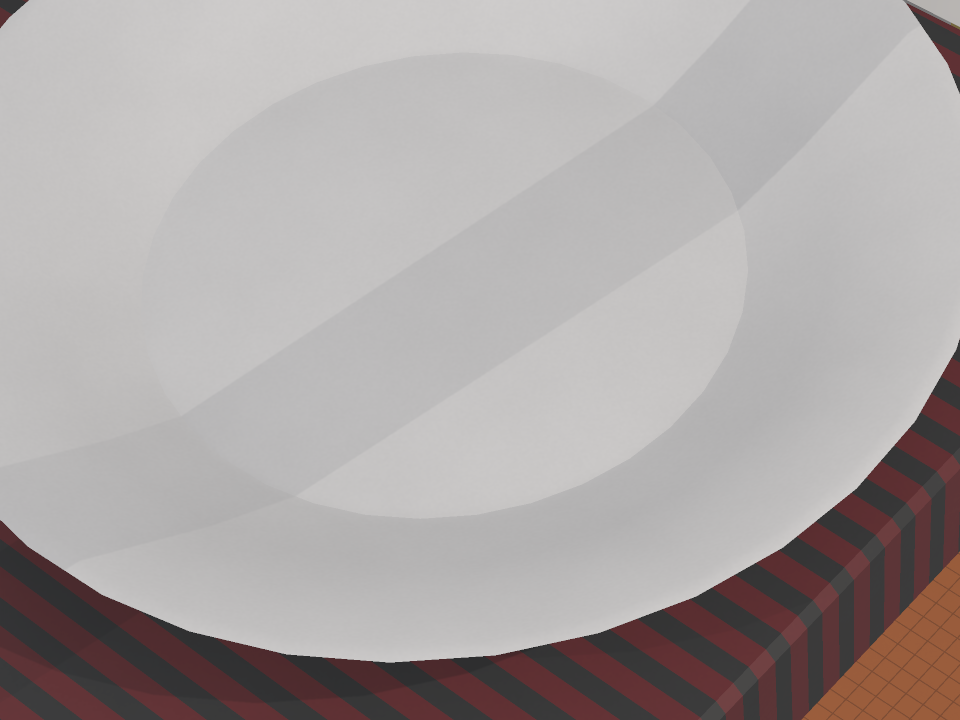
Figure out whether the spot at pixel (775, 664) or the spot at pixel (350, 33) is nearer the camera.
spot at pixel (775, 664)
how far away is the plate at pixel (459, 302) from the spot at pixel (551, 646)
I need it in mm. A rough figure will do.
76
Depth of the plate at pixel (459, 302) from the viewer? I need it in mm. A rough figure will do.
633
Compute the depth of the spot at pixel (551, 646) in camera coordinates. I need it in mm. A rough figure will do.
588
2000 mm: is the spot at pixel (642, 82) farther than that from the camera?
no
